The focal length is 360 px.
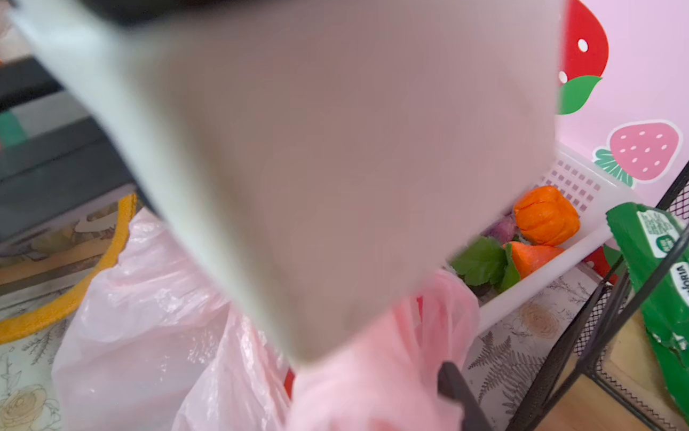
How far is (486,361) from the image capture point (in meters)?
0.337

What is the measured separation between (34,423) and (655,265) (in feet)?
1.327

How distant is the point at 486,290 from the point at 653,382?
0.213m

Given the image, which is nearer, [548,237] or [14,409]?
[14,409]

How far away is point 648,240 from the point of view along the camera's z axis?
0.578 ft

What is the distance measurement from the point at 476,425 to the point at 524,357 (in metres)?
0.323

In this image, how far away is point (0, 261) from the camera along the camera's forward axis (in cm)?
33.4

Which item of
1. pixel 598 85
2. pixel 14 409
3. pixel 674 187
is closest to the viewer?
pixel 674 187

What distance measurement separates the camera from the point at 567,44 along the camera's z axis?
1.339ft

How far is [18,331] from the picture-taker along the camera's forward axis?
0.281m

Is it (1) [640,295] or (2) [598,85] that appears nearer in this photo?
(1) [640,295]

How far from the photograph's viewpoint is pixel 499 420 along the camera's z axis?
0.302 meters

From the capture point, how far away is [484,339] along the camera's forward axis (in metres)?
0.354

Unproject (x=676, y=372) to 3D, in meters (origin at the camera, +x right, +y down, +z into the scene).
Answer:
(0.143, 0.063, 0.145)

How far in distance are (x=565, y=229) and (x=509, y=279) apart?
129 mm

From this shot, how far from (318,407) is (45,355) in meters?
0.337

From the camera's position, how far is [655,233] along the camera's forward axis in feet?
0.579

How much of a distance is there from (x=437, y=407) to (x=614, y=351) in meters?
0.139

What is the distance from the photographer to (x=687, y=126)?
0.330 meters

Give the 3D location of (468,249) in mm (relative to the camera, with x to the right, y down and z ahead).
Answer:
(123, 30, 343)

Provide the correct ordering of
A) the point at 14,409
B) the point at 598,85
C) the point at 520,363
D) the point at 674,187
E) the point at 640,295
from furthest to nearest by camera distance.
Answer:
the point at 598,85 → the point at 520,363 → the point at 14,409 → the point at 674,187 → the point at 640,295

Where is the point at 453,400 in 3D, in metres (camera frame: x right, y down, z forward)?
(0.024, 0.037, 0.079)

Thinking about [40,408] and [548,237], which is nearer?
[40,408]
